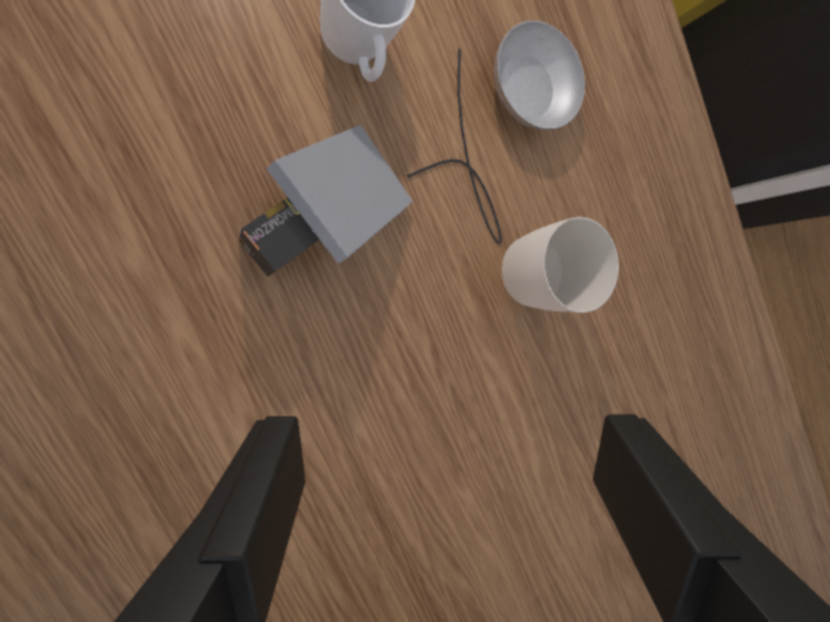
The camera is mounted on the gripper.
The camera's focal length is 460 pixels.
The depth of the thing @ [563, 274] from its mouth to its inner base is 87 mm.
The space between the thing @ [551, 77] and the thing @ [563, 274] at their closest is 120 mm.
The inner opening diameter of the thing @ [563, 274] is 104 mm.
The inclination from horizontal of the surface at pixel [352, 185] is 35 degrees.
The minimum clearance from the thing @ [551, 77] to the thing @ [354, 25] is 126 mm.
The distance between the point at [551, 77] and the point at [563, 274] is 257 mm.
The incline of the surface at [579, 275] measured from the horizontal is 84 degrees.
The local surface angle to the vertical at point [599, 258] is 2 degrees.
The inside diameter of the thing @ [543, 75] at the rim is 127 mm.
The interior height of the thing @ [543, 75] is 30 mm.
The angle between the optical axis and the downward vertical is 22 degrees.
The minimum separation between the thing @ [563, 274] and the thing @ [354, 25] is 239 mm.
